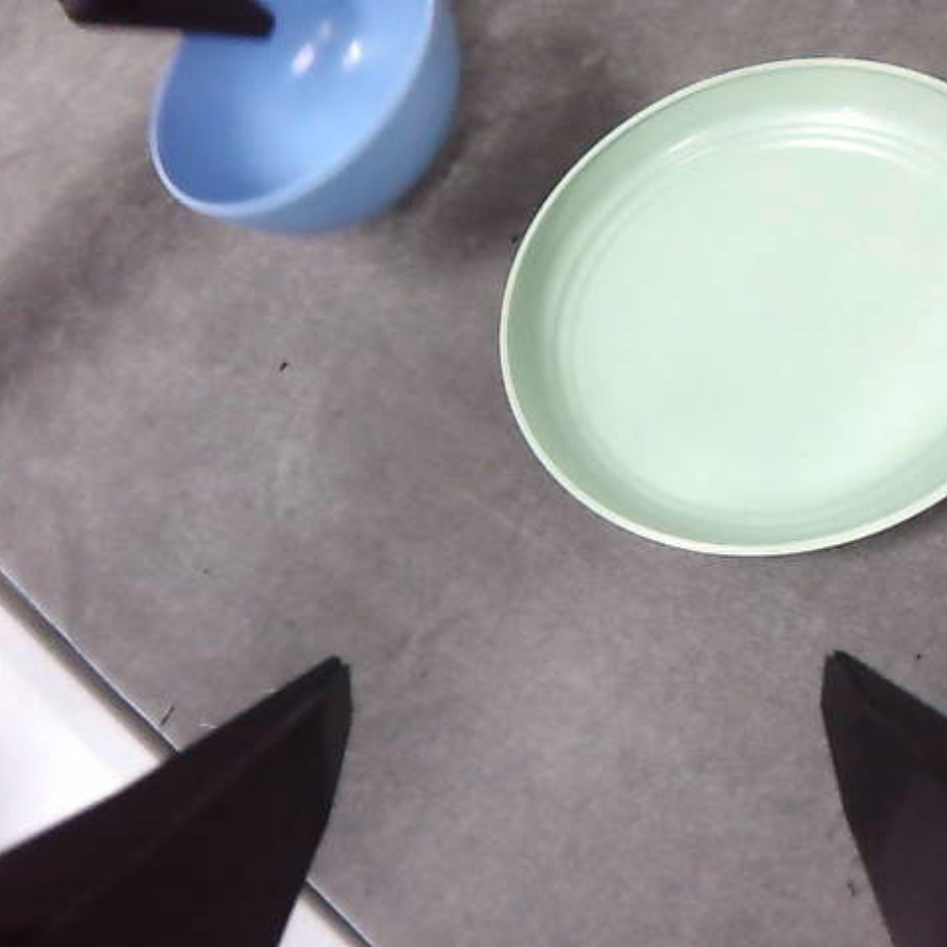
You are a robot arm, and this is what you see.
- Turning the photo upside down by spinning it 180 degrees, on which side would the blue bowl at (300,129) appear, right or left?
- Right
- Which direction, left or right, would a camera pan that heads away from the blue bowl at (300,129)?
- Right
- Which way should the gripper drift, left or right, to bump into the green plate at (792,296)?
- Right
